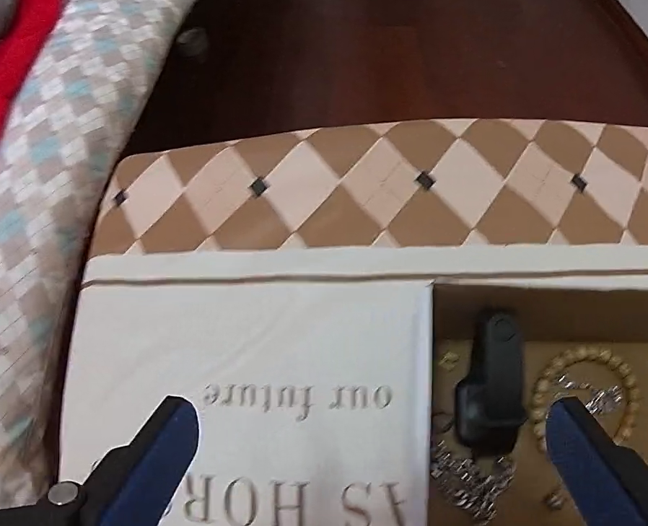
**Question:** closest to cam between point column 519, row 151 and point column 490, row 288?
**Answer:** Point column 490, row 288

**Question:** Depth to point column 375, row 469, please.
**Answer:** Around 22.0 centimetres

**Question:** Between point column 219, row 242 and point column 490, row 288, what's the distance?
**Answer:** Around 18.6 centimetres

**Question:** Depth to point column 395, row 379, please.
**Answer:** Around 24.3 centimetres

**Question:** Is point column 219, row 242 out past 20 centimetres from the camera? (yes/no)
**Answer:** Yes

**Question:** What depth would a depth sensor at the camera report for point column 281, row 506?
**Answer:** Around 21.6 centimetres

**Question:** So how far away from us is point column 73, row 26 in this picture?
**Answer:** Around 45.8 centimetres

